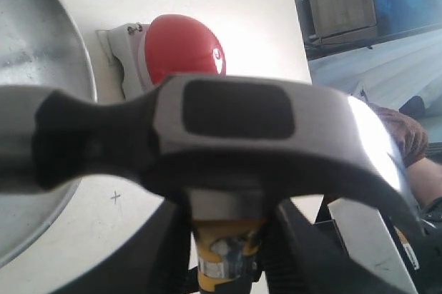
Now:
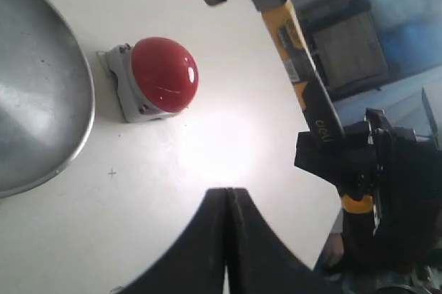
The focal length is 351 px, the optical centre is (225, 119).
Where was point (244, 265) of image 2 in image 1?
on the gripper
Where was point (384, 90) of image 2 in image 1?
[375, 49]
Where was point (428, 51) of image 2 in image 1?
[419, 8]
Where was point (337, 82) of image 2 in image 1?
[323, 31]
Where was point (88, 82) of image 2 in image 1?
[87, 81]
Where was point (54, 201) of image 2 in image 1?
[45, 254]
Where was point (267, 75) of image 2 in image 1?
[277, 41]
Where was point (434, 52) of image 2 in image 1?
[425, 10]
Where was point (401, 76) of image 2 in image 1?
[394, 36]
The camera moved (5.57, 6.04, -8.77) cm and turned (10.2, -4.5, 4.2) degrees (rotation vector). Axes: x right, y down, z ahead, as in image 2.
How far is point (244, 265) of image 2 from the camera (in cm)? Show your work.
Same point in image 1: it moves with the camera, so can't triangulate
Depth ≈ 7.3 cm
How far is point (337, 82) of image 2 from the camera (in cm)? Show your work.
Same point in image 1: (323, 31)
Lens distortion: small
With the camera's turn undone = (323, 31) rotated by (-10.2, 4.5, -4.2) degrees = (346, 86)
Shift in x = 346 - 337 = 9 px, too small to triangulate
Depth ≈ 325.3 cm
